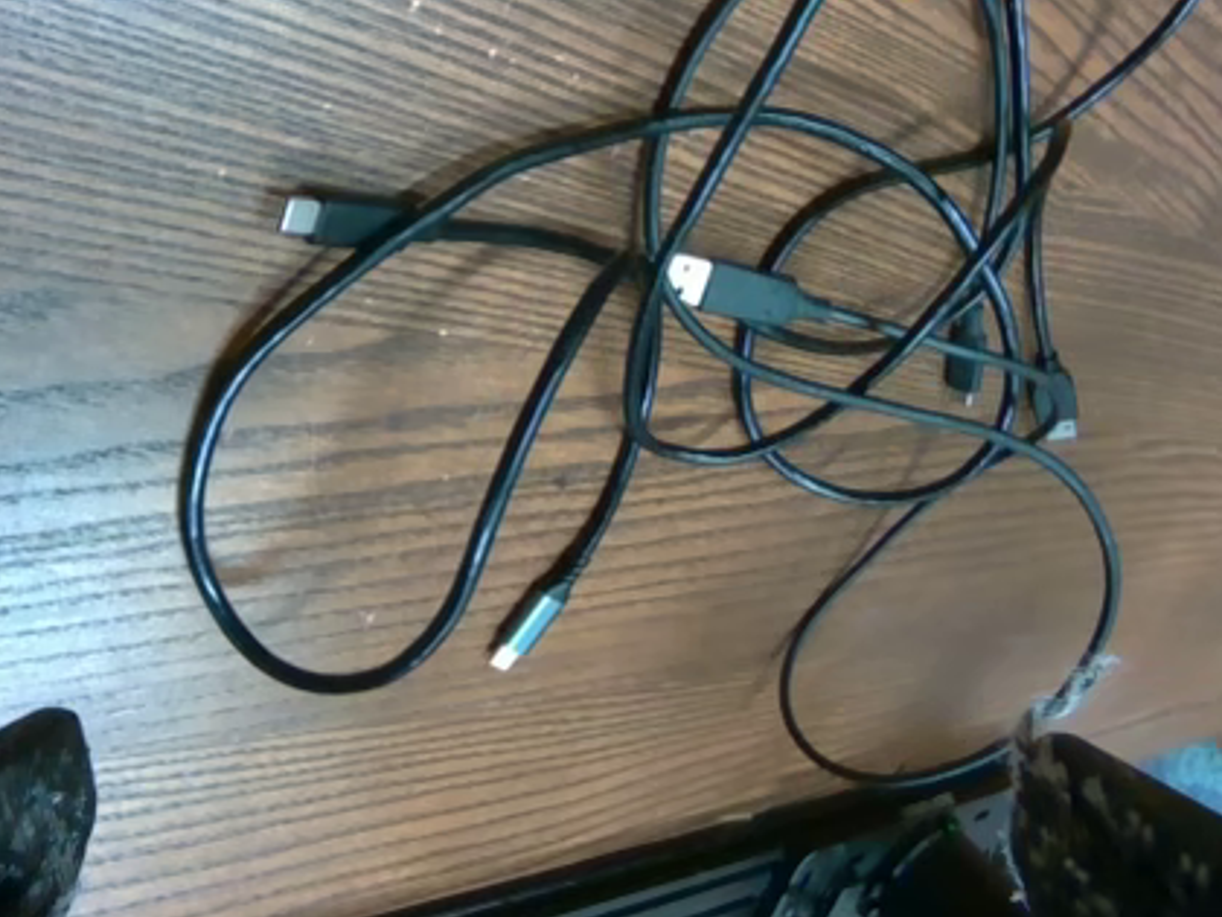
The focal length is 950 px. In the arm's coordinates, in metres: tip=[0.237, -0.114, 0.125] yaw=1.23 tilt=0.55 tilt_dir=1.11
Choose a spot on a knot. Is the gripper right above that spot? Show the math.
Knot: at (801, 318)
Going straight down, the gripper lands at: (217, 313)
Gap right in the image ≈ 0.167 m
Gap up in the image ≈ -0.034 m
Image right, in the arm's axes = (cos(yaw), sin(yaw)) = (cos(1.23), sin(1.23)) = (0.334, 0.942)
Image up, in the arm's axes = (-sin(yaw), cos(yaw)) = (-0.942, 0.334)
Move = gap right · image right + gap up · image up = 0.167 · (0.334, 0.942) + (-0.034) · (-0.942, 0.334) = (0.088, 0.146) m
Goal = tip + move = (0.237, -0.114) + (0.088, 0.146) = (0.325, 0.032) m
Distance to move = √(0.088² + 0.146²) = 0.170 m
Lined up (within 0.02 m)? 0.170 ≥ 0.02, so no
